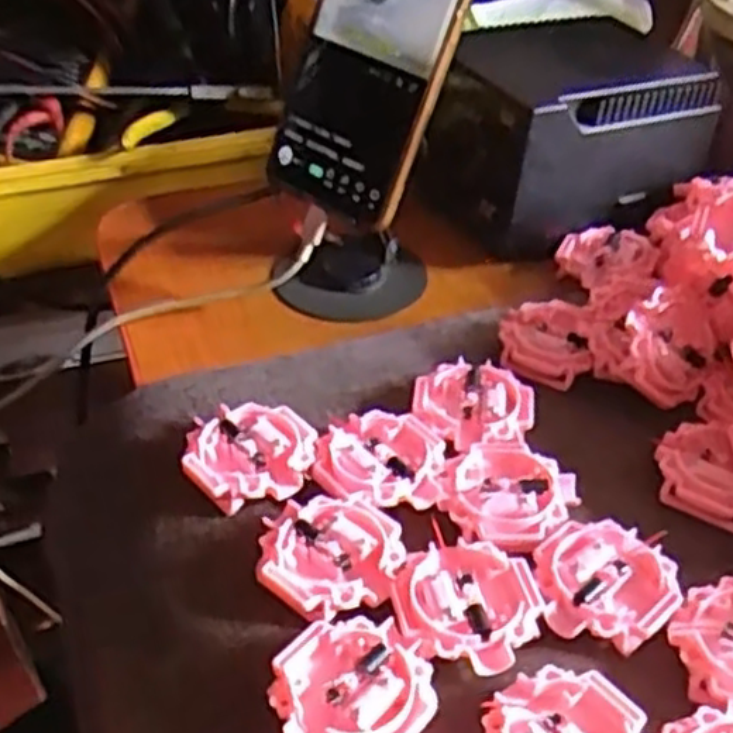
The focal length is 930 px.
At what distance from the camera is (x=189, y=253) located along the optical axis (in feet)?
1.77

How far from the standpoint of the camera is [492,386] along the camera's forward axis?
0.42 metres

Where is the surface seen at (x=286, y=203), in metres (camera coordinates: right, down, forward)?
(-0.044, -0.089, 0.540)

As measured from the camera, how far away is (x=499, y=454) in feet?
1.28

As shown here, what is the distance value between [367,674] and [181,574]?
9.1 centimetres

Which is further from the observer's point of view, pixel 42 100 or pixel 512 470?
pixel 42 100

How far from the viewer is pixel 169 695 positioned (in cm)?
32.4

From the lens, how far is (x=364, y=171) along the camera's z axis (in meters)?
0.45

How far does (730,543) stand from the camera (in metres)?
0.38

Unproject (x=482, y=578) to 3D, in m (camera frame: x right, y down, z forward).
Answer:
(0.044, 0.080, 0.342)

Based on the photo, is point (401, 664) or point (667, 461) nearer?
point (401, 664)

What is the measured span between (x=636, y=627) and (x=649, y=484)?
84 millimetres

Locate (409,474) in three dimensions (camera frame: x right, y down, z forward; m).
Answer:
(0.018, 0.045, 0.378)

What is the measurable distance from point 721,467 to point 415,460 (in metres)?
0.13

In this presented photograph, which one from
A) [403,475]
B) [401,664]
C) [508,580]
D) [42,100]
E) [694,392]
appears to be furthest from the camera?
[42,100]

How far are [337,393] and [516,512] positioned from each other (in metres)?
0.11

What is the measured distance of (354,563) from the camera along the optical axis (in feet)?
1.12

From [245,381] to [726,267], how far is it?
225 millimetres

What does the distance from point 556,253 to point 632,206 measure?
0.06 meters

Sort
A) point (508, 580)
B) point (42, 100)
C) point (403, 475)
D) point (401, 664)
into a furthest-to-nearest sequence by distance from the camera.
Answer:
1. point (42, 100)
2. point (403, 475)
3. point (508, 580)
4. point (401, 664)

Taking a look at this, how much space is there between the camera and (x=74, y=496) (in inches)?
15.77

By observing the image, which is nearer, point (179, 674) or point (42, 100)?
point (179, 674)

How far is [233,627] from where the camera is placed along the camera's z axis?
0.34 meters
